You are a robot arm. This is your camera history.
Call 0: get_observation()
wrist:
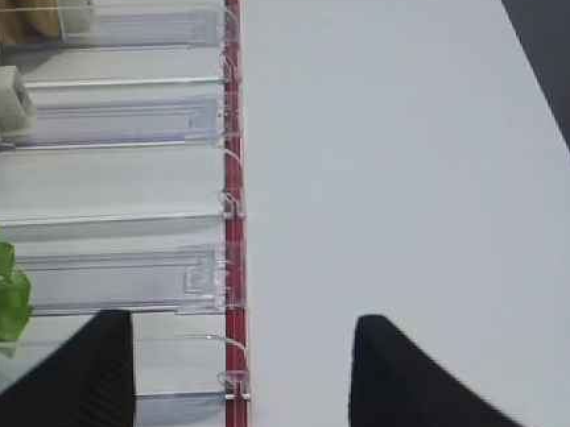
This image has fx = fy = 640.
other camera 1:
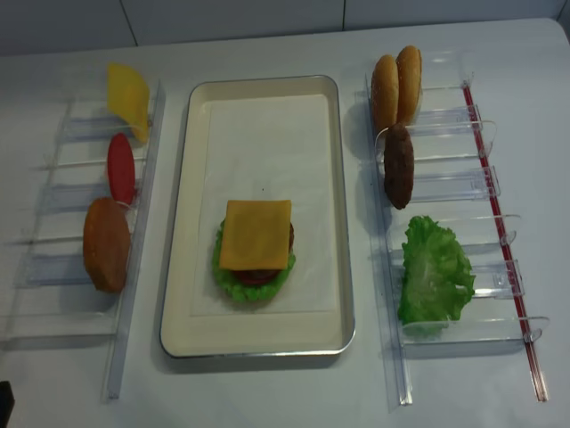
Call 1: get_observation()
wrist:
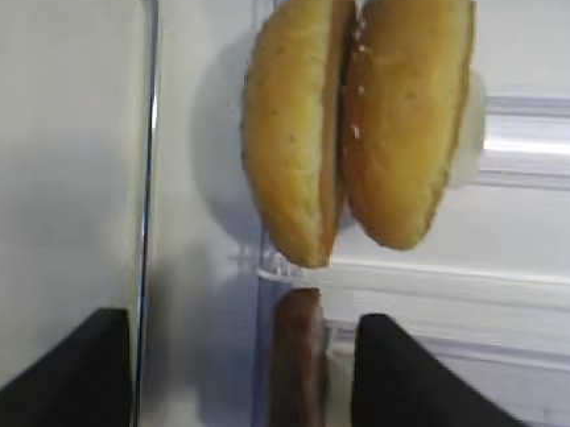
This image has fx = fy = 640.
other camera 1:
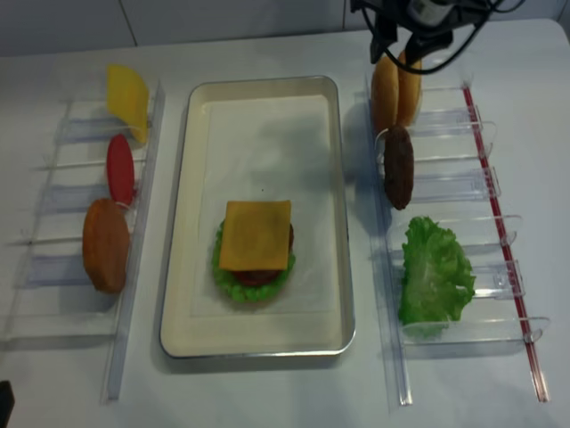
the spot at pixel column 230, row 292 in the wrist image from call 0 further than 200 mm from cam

Yes.

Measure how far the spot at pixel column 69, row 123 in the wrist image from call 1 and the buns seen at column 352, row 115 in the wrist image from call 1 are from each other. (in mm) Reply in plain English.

Between the spot at pixel column 69, row 123 in the wrist image from call 1 and the buns seen at column 352, row 115 in the wrist image from call 1, the distance is 159 mm.

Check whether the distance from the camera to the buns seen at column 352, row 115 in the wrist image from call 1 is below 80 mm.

No.

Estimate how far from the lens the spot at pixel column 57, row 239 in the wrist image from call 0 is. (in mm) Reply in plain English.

The camera sees the spot at pixel column 57, row 239 in the wrist image from call 0 at a depth of 350 mm.

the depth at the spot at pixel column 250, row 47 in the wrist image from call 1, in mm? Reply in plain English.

The camera is separated from the spot at pixel column 250, row 47 in the wrist image from call 1 by 278 mm.

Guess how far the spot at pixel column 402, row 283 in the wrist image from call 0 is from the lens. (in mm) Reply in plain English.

The z-distance from the camera to the spot at pixel column 402, row 283 in the wrist image from call 0 is 338 mm.

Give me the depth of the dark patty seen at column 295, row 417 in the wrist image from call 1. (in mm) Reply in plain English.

From where the picture was taken, the dark patty seen at column 295, row 417 in the wrist image from call 1 is about 187 mm away.

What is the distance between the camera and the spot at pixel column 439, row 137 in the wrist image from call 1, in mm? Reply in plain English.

The distance from the camera to the spot at pixel column 439, row 137 in the wrist image from call 1 is 176 mm.

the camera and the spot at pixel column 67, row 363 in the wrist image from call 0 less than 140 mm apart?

Yes.

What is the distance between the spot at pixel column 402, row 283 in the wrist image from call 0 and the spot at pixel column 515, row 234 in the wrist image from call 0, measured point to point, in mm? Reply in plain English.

The direct distance between the spot at pixel column 402, row 283 in the wrist image from call 0 and the spot at pixel column 515, row 234 in the wrist image from call 0 works out to 72 mm.

